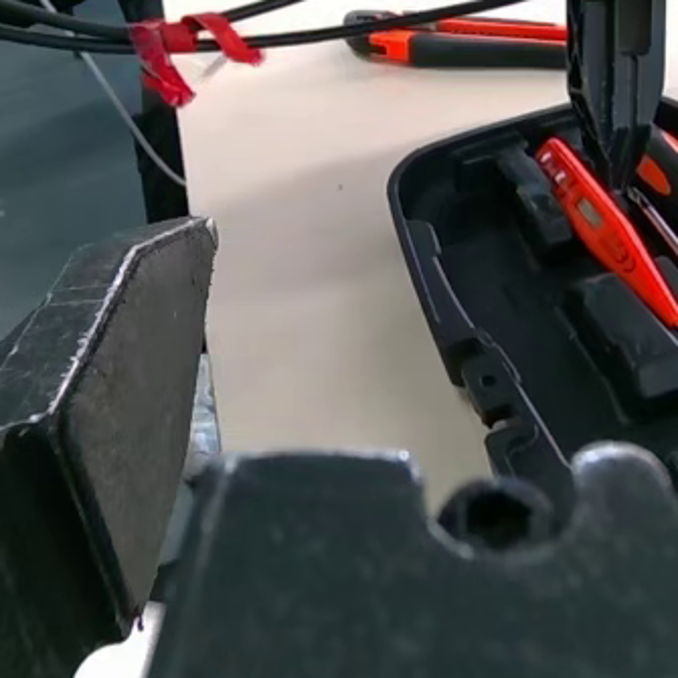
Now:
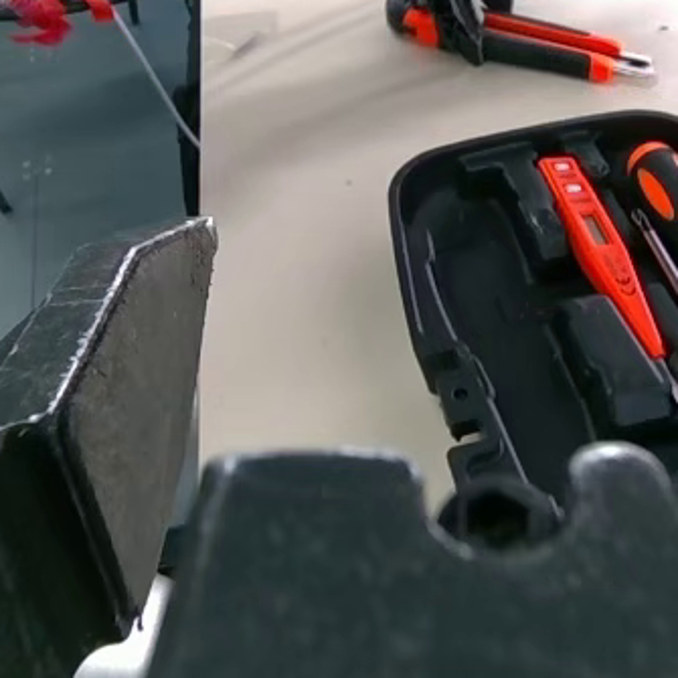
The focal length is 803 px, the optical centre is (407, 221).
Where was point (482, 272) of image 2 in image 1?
[488, 261]
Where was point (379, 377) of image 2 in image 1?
[398, 374]
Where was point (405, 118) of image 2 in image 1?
[388, 119]
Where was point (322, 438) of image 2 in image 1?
[349, 439]
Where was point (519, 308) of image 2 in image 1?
[529, 294]
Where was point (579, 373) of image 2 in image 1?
[599, 350]
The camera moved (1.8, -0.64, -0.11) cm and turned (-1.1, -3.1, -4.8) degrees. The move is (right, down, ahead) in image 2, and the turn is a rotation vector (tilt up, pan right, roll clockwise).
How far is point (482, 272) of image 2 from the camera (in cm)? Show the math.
In image 1: (488, 261)
Lens distortion: small
With the camera's turn undone = (488, 261) rotated by (1.1, 3.1, 4.8) degrees = (529, 254)
Parallax in x = 529 - 482 = 47 px
Pixels from centre = 529 - 407 = 122 px
Depth = (focal length * move right - pixels from centre * move ahead) / parallax = (803 * 1.8 - 122 * (-0.11)) / 47 = (1445.4 - (-13.42)) / 47 = 1458.82 / 47 = 31.0 cm
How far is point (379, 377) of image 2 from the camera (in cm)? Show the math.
In image 1: (398, 374)
Lens distortion: small
With the camera's turn undone = (398, 374) rotated by (1.1, 3.1, 4.8) degrees = (429, 359)
Parallax in x = 429 - 379 = 50 px
Pixels from centre = 429 - 407 = 22 px
Depth = (focal length * move right - pixels from centre * move ahead) / parallax = (803 * 1.8 - 22 * (-0.11)) / 50 = (1445.4 - (-2.42)) / 50 = 1447.82 / 50 = 29.0 cm
